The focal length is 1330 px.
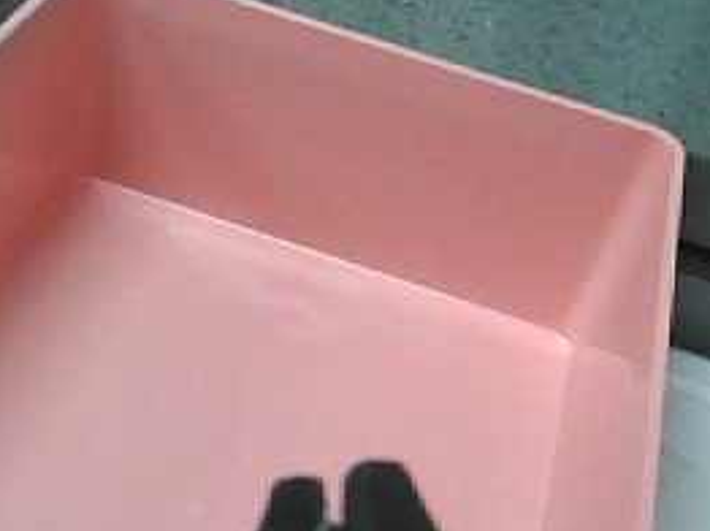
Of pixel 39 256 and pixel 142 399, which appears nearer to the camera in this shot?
pixel 142 399

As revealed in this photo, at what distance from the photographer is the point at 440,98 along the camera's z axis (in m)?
0.50

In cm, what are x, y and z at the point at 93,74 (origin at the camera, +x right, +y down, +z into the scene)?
(-10.3, -7.5, 52.2)

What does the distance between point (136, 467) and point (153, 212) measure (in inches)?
5.41

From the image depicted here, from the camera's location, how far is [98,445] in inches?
17.56

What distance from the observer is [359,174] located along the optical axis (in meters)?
0.53

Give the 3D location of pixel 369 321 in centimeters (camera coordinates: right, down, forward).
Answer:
(0.6, 2.2, 52.6)

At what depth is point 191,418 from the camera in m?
0.46

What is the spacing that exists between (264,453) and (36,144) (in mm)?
145

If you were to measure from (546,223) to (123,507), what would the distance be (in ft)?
0.65

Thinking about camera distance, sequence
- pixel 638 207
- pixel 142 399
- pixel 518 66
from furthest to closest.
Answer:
pixel 518 66 > pixel 638 207 > pixel 142 399

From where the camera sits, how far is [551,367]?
0.53m

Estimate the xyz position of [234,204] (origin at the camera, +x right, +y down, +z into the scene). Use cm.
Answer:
(-5.0, -2.5, 54.9)

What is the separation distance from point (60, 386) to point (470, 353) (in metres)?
0.16

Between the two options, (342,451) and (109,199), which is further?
(109,199)

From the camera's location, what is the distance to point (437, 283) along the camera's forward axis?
548 millimetres

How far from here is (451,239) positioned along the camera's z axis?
21.02 inches

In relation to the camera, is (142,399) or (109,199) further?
(109,199)

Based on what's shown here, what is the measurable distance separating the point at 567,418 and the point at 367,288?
3.87 inches

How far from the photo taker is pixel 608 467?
1.325ft

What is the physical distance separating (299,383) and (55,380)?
0.09 m

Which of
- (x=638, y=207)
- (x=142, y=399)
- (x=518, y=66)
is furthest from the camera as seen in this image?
(x=518, y=66)

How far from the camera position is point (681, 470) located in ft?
1.66
